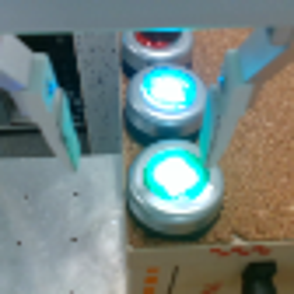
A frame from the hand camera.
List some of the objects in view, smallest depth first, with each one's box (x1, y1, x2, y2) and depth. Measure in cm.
- round silver push light: [126, 140, 224, 234]; 23.9 cm
- cork-topped box: [126, 28, 294, 294]; 27.9 cm
- round silver push light: [126, 63, 206, 140]; 28.3 cm
- round silver push light: [122, 32, 192, 74]; 32.1 cm

